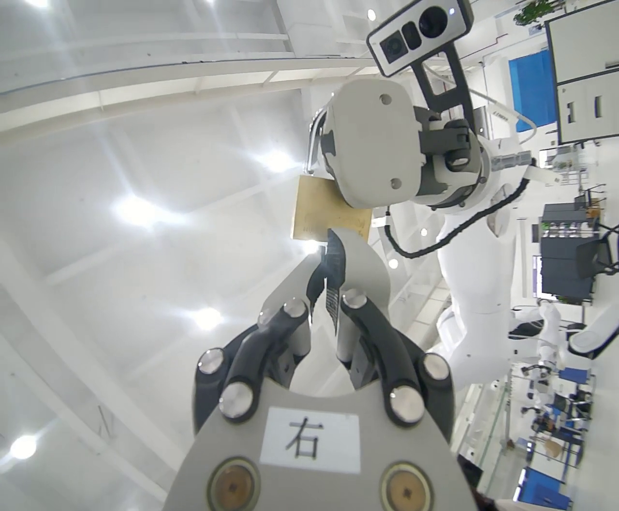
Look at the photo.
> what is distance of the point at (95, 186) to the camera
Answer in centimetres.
264.2 centimetres.
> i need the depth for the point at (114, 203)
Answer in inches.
108.9 inches.
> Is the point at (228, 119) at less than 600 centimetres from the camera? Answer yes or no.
Yes.
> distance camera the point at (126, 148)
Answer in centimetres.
280.9 centimetres.
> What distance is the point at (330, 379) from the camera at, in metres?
4.508 metres.
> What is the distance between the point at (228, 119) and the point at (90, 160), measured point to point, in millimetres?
1911 millimetres.
